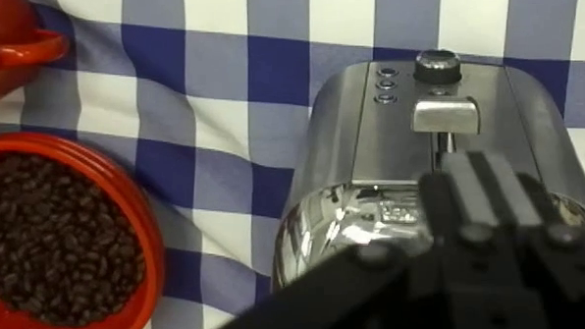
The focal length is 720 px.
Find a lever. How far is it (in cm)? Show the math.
Position in the image: (445, 114)
Opposite edges: (413, 116), (478, 116)
Span in pixels = 478 - 413 = 65 px
Actual span: about 2.7 cm
Distance from the camera = focal length * actual span / span in pixels = 720 * 2.7 / 65 = 29.9 cm
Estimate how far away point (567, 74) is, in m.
0.44
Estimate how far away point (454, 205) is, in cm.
14.8
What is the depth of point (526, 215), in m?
0.14
